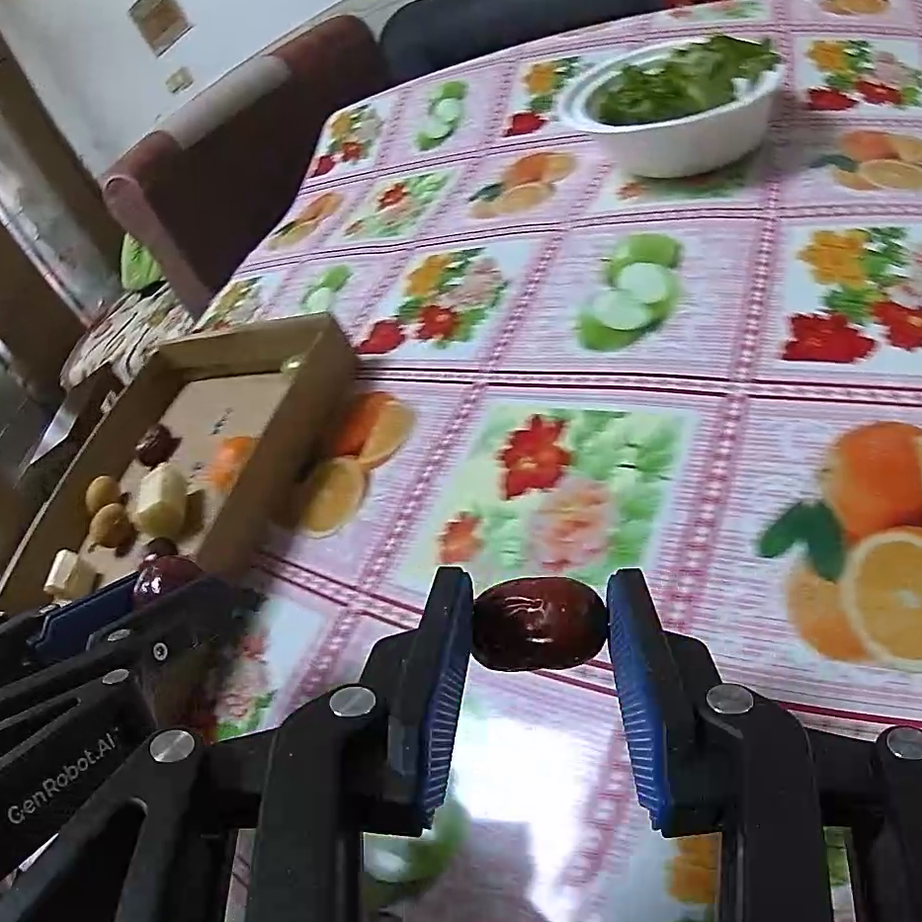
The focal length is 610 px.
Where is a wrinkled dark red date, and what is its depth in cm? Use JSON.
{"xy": [540, 627], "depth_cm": 11.6}
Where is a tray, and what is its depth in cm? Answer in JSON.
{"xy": [283, 432], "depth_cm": 28.3}
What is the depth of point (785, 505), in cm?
19.0
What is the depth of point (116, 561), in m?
0.301
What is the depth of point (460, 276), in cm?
36.0
